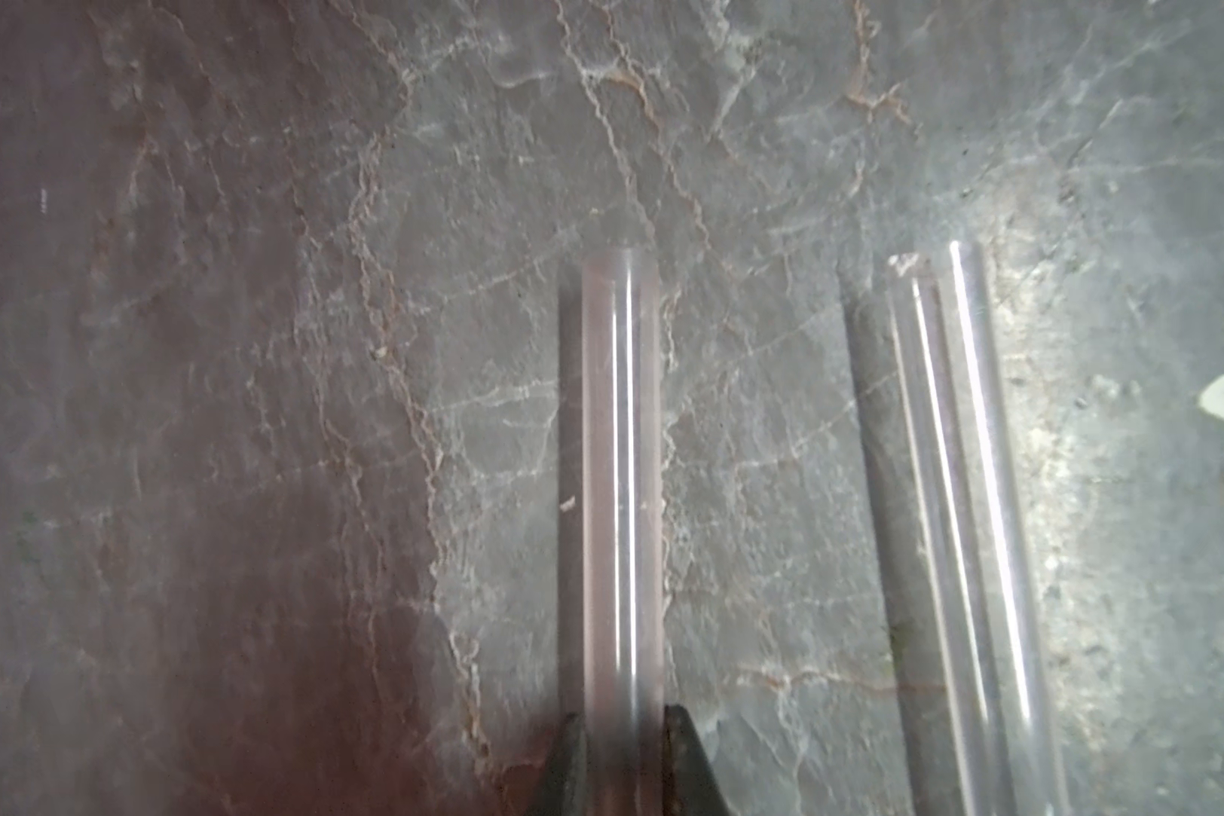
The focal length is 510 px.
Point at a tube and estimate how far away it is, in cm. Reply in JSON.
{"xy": [622, 277], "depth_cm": 10.6}
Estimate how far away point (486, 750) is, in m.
0.104
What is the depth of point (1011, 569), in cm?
9.2
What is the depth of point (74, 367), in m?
0.127
